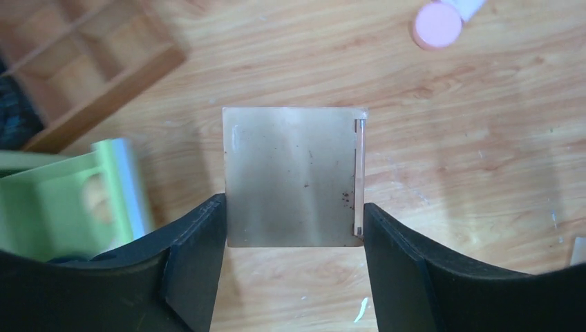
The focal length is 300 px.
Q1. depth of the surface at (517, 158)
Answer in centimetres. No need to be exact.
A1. About 37 cm from the camera.

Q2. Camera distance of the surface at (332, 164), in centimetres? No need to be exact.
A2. I'd say 13 cm.

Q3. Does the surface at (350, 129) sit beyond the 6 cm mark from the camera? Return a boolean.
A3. true

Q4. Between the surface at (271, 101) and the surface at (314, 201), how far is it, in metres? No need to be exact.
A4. The distance is about 0.27 m.

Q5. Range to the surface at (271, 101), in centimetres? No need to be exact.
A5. The depth is 38 cm.

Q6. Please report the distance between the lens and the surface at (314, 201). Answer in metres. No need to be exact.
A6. 0.13 m from the camera.

